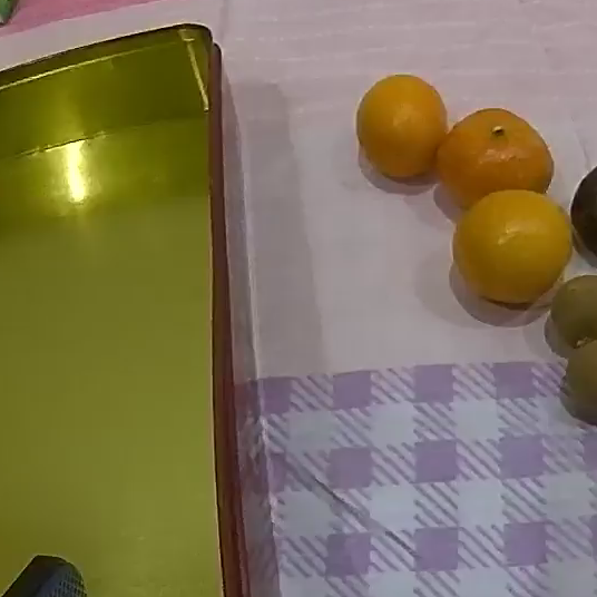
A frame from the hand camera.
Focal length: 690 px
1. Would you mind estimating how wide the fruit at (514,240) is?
Looks like 3.6 cm.
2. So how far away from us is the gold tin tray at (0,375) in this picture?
About 21.7 cm.
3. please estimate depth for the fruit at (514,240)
The camera is 19.6 cm from the fruit at (514,240).
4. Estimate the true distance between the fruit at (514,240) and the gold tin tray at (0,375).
The distance is about 17.9 cm.
